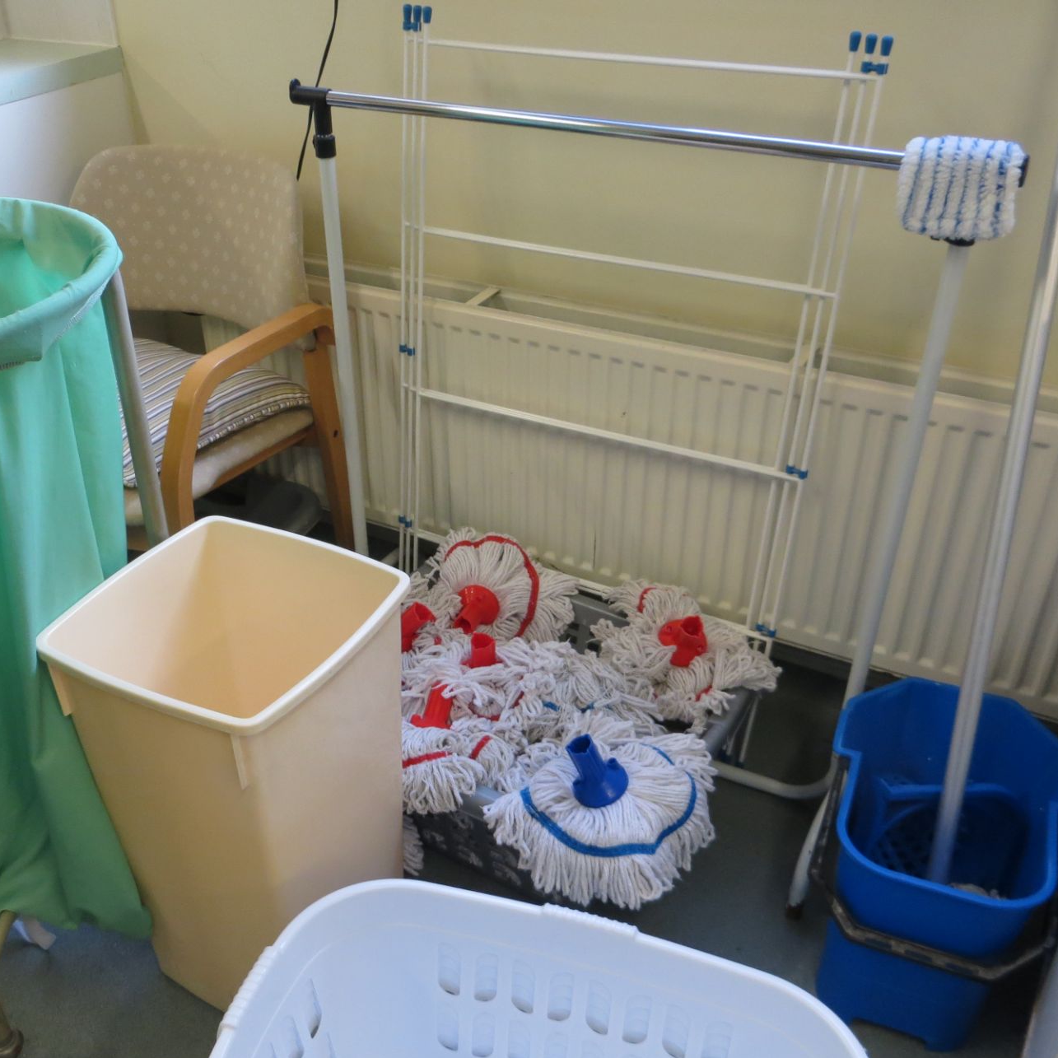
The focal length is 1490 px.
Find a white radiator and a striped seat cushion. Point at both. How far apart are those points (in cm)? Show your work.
White radiator: at (721, 513), depth ≈ 248.5 cm
Striped seat cushion: at (221, 407), depth ≈ 256.1 cm
Gap across the image ≈ 86.5 cm
Depth gap = 256.1 - 248.5 = 7.6 cm
Straight-line distance = √(gap across the image² + depth gap²) = √(86.5² + 7.6²) = 86.8 cm
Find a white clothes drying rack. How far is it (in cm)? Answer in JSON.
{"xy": [809, 290], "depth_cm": 217.5}
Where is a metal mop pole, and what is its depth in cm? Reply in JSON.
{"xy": [892, 524], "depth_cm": 201.2}
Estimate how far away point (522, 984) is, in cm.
191.4
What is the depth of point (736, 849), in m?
2.368
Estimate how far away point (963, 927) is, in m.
1.914
